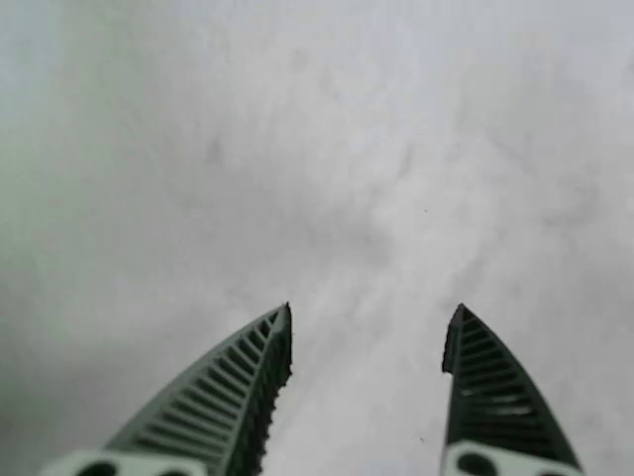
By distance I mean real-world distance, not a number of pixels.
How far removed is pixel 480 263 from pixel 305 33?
99 millimetres

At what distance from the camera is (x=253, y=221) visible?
0.156 m

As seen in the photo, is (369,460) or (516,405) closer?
(516,405)

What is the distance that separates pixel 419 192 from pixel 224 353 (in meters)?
0.085

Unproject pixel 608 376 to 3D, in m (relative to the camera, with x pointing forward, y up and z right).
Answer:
(0.150, -0.046, 0.097)

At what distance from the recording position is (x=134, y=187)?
0.518 feet

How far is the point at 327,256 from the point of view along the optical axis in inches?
6.07

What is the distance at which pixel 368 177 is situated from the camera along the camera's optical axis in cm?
15.3

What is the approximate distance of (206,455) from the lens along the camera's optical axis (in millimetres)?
79

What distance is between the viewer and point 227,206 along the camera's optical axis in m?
0.156

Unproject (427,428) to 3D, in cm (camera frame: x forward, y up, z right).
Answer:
(15.3, -6.4, 3.7)

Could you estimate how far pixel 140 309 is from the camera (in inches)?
6.22

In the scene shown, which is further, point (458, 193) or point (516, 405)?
point (458, 193)

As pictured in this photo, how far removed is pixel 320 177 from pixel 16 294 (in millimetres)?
116

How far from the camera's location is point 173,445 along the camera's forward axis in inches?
3.15

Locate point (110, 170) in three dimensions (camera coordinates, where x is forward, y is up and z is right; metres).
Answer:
(0.158, 0.024, -0.073)

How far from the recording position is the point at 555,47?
5.90 inches

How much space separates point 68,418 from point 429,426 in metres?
0.127

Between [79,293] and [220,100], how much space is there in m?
0.084

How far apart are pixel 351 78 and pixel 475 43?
0.142 feet

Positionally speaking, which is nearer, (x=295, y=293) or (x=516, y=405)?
(x=516, y=405)
